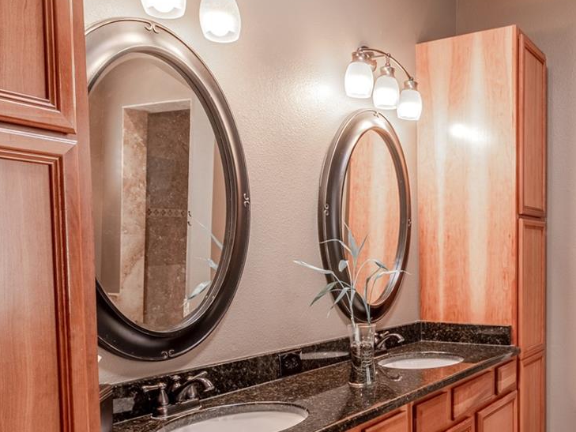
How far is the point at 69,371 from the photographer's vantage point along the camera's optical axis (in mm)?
975

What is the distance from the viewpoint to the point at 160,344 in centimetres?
178

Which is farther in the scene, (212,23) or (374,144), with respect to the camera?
(374,144)

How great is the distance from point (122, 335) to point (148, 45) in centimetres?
85

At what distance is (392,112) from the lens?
2918mm

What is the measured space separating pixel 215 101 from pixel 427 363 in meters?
1.43

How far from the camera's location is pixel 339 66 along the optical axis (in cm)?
260

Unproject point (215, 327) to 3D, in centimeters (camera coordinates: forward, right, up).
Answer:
(196, -23, -38)

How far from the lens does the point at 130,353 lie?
1.70 metres

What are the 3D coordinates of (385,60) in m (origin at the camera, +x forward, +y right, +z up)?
(2.83, 0.49, 0.74)

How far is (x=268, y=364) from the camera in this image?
2.09 meters

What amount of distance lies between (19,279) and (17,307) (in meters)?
0.04

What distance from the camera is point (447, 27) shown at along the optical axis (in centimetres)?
348

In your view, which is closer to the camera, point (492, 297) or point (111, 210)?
point (111, 210)

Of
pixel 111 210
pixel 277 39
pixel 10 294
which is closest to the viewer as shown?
pixel 10 294

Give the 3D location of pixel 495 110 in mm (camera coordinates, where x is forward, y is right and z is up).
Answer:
(2816, 1054, 532)

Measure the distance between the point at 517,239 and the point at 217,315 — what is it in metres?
1.58

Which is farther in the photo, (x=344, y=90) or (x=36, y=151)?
(x=344, y=90)

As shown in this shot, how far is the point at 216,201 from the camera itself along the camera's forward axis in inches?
79.3

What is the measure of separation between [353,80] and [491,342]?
1443 mm

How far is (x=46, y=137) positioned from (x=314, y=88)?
63.0 inches

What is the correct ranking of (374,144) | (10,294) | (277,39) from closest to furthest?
(10,294) → (277,39) → (374,144)

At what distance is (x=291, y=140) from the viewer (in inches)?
92.0
